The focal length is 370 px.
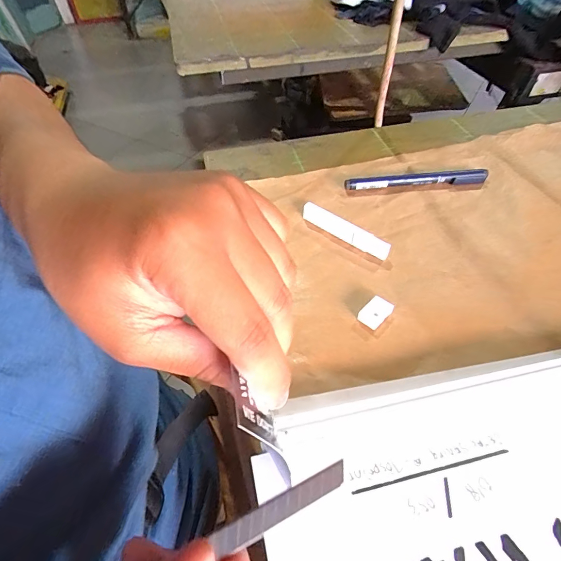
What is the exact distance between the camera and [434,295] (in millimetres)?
283

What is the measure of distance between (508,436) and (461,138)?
1.144 ft

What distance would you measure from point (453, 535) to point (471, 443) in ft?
0.152

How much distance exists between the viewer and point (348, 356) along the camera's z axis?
247 mm

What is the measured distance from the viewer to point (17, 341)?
0.492 feet

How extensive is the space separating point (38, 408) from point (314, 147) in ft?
1.194

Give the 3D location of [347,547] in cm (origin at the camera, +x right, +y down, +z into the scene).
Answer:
(3.0, 12.1, 16.9)

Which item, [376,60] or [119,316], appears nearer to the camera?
[119,316]

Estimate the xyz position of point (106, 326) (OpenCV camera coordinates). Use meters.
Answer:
(-0.055, 0.015, 0.119)

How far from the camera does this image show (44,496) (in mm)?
157

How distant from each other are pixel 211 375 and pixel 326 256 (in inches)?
7.79

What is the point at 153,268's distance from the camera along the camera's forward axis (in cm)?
10.3

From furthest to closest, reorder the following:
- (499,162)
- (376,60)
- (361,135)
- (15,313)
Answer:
1. (376,60)
2. (361,135)
3. (499,162)
4. (15,313)

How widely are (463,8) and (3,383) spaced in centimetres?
93.4

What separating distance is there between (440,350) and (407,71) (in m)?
1.991

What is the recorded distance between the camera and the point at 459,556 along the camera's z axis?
16.7 cm

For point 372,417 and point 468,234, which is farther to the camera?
point 468,234

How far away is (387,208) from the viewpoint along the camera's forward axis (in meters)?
0.351

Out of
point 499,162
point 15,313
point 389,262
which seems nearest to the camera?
point 15,313

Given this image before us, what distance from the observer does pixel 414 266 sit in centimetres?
30.2

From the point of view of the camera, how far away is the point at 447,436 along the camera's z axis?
0.658ft

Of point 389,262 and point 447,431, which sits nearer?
point 447,431

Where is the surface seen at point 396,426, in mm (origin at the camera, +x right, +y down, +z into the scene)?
(64, 80, 204)
